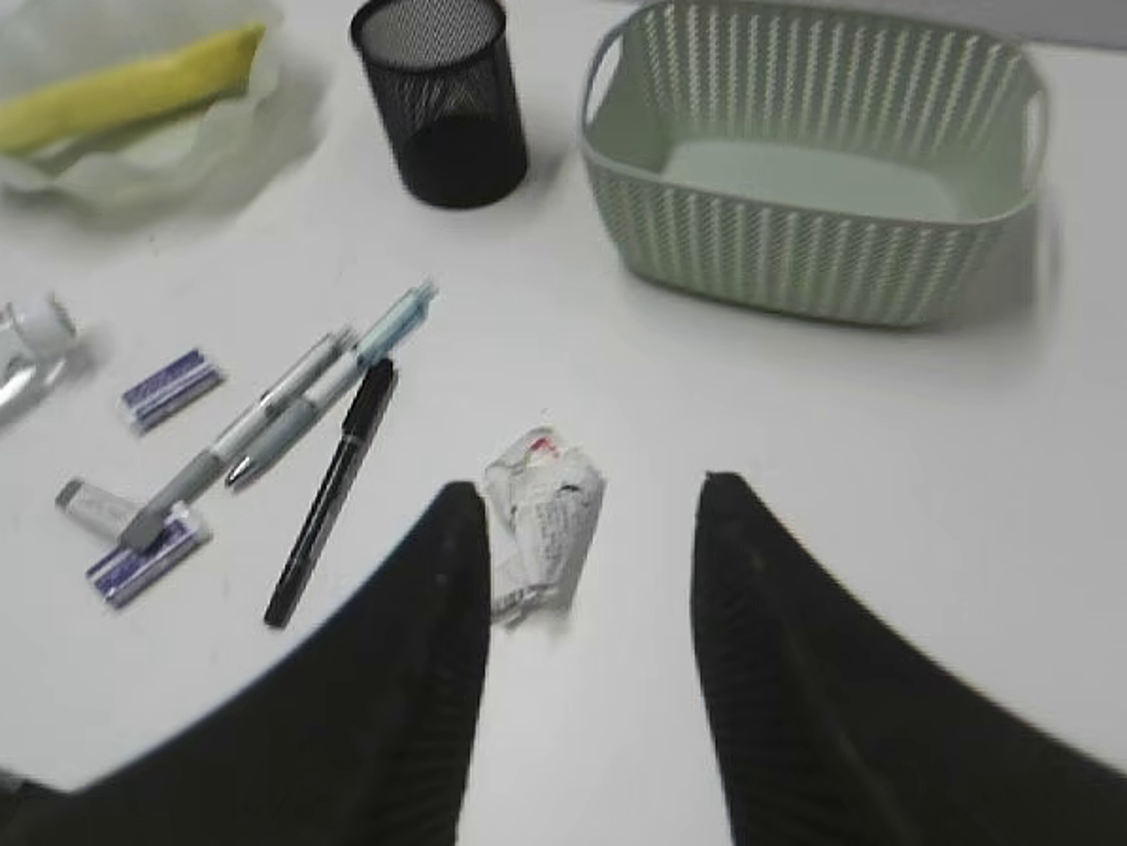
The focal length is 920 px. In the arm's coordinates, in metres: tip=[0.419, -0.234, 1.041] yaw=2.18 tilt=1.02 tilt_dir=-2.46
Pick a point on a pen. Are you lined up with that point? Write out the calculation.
Pen: pixel (365, 412)
Where the gripper would land if lowered straight down: (663, 823)
Offset right in the image ≈ -0.131 m
Offset up in the image ≈ 0.177 m
Image right, in the arm's axes = (cos(yaw), sin(yaw)) = (cos(2.18), sin(2.18)) = (-0.572, 0.820)
Image up, in the arm's axes = (-sin(yaw), cos(yaw)) = (-0.820, -0.572)
Move = offset right × image right + offset up × image up = -0.131 × (-0.572, 0.820) + 0.177 × (-0.820, -0.572) = (-0.070, -0.209) m
Goal = tip + move = (0.419, -0.234) + (-0.070, -0.209) = (0.349, -0.443) m
Distance to move = √((-0.070)² + (-0.209)²) = 0.220 m
Lined up (within 0.02 m)? 0.220 ≥ 0.02, so no
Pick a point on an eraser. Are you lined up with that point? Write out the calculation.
Eraser: pixel (172, 388)
Where the gripper would land if lowered straight down: (663, 823)
Offset right in the image ≈ -0.226 m
Offset up in the image ≈ 0.195 m
Image right, in the arm's axes = (cos(yaw), sin(yaw)) = (cos(2.18), sin(2.18)) = (-0.572, 0.820)
Image up, in the arm's axes = (-sin(yaw), cos(yaw)) = (-0.820, -0.572)
Move = offset right × image right + offset up × image up = -0.226 × (-0.572, 0.820) + 0.195 × (-0.820, -0.572) = (-0.031, -0.297) m
Goal = tip + move = (0.419, -0.234) + (-0.031, -0.297) = (0.388, -0.531) m
Distance to move = √((-0.031)² + (-0.297)²) = 0.299 m
Lined up (within 0.02 m)? 0.299 ≥ 0.02, so no
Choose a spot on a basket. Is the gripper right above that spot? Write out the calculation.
Basket: pixel (810, 161)
Where the gripper would land if lowered straight down: (663, 823)
Offset right in the image ≈ 0.101 m
Offset up in the image ≈ 0.337 m
Image right, in the arm's axes = (cos(yaw), sin(yaw)) = (cos(2.18), sin(2.18)) = (-0.572, 0.820)
Image up, in the arm's axes = (-sin(yaw), cos(yaw)) = (-0.820, -0.572)
Move = offset right × image right + offset up × image up = 0.101 × (-0.572, 0.820) + 0.337 × (-0.820, -0.572) = (-0.334, -0.110) m
Goal = tip + move = (0.419, -0.234) + (-0.334, -0.110) = (0.085, -0.344) m
Distance to move = √((-0.334)² + (-0.110)²) = 0.352 m
Lined up (within 0.02 m)? 0.352 ≥ 0.02, so no
